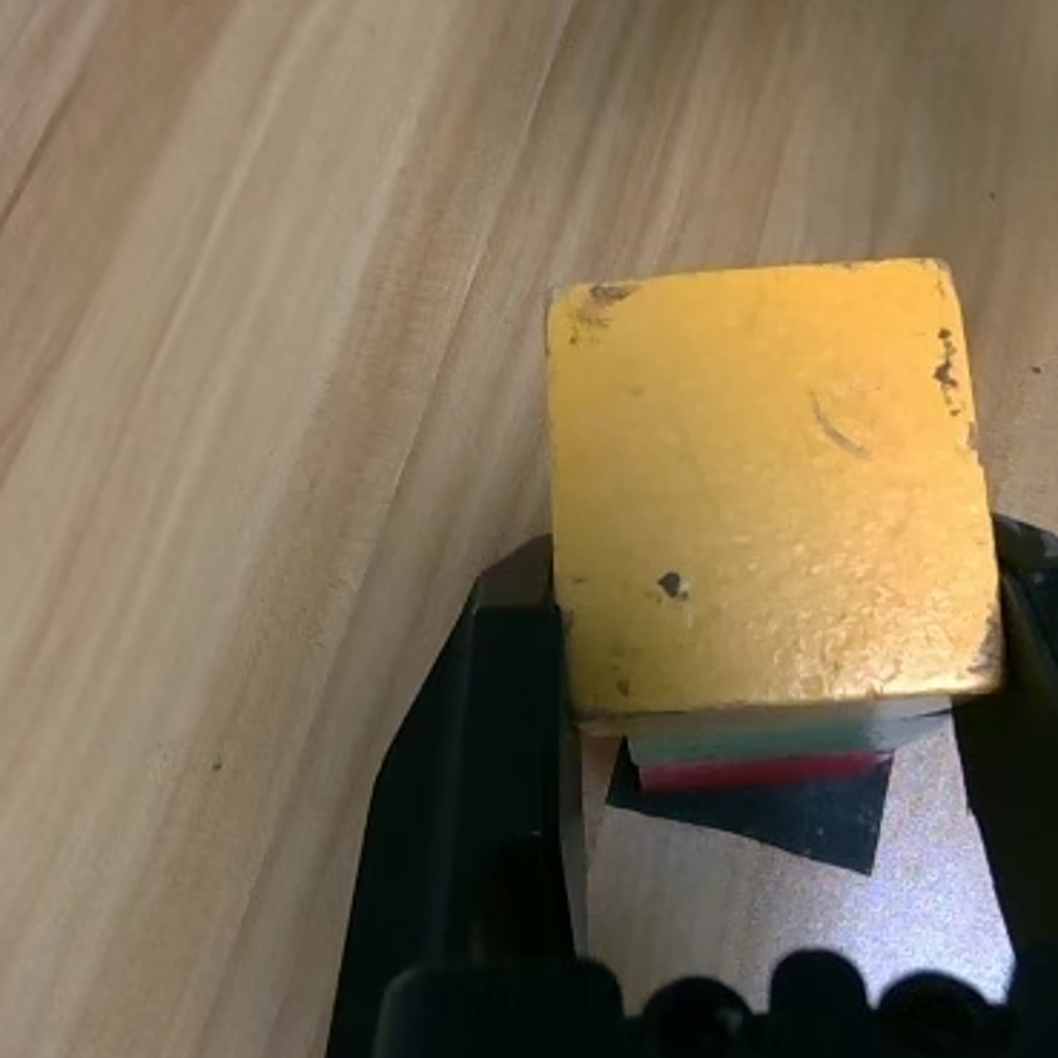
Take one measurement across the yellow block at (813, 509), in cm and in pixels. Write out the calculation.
True span: about 4.1 cm
Opposite edges: (554, 532), (988, 494)
Span in the image = sqrt((988 - 554)^2 + (532 - 494)^2) = 436 px
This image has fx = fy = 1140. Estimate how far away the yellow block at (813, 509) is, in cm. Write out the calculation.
Distance from the camera = focal length * true span / span in the image = 1140 * 4.1 / 436 = 10.7 cm
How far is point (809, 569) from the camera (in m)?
0.105
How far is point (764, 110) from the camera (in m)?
0.252
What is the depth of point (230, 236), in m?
0.248
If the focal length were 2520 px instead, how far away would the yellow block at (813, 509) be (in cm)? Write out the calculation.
Distance from the camera = focal length * true span / span in the image = 2520 * 4.1 / 436 = 23.7 cm
